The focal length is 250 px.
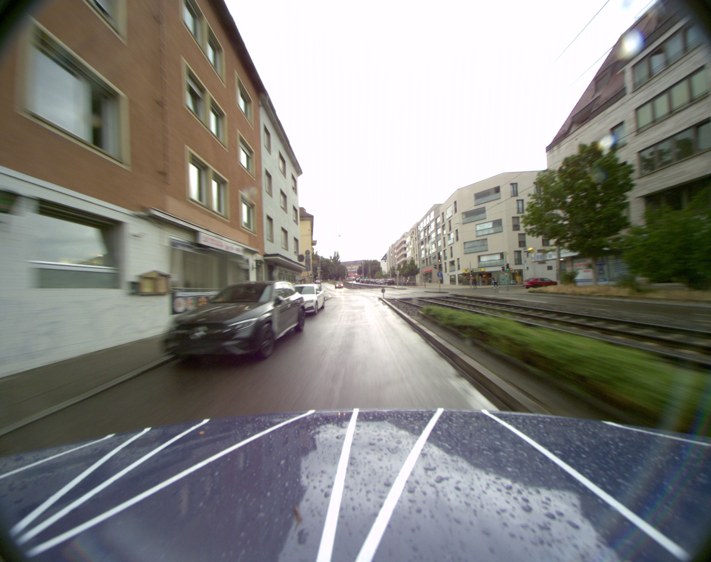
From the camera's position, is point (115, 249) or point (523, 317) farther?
point (523, 317)

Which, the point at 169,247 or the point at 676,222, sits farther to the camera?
the point at 676,222

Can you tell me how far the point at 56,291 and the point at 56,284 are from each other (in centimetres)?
12

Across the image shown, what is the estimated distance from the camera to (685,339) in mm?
6363

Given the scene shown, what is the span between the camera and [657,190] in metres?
16.9

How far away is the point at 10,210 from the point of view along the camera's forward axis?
386 cm

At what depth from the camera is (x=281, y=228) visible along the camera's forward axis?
19548 mm

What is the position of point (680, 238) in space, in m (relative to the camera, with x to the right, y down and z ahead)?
(15.01, -2.10, 11.59)

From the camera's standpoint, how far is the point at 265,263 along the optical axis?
15917 mm

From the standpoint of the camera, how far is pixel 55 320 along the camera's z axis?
483 centimetres

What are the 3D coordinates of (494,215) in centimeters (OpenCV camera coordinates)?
(2395, -1189, 4328)

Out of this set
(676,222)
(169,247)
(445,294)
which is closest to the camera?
(169,247)

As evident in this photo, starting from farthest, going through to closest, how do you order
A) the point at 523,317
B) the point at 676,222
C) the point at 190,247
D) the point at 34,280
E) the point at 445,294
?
the point at 445,294, the point at 676,222, the point at 523,317, the point at 190,247, the point at 34,280

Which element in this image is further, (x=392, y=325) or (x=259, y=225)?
(x=259, y=225)

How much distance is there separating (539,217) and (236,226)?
828 inches

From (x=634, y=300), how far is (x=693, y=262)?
3005 millimetres

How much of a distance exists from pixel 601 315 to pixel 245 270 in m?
15.7

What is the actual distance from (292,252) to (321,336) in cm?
1644

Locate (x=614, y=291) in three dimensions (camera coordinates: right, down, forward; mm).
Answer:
(15743, 484, 15248)

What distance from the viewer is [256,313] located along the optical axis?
17.3 ft

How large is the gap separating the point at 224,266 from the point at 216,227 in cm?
165

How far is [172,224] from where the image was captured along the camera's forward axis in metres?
7.62

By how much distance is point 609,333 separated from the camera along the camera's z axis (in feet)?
22.5
